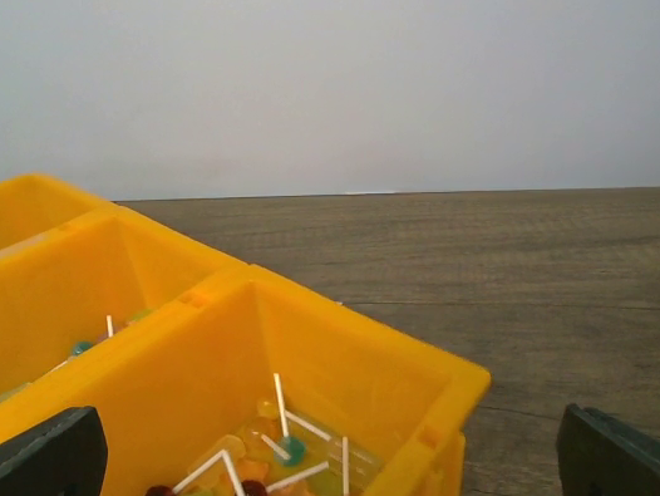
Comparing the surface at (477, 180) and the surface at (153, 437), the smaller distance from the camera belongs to the surface at (153, 437).
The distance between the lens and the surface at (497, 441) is 228 millimeters.
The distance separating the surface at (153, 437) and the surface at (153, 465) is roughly 13 millimeters.
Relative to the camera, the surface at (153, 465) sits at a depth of 199 millimeters.
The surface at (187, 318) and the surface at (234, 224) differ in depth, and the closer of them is the surface at (187, 318).
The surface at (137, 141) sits 509 millimeters from the camera.
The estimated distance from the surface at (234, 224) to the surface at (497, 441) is 291 millimeters.
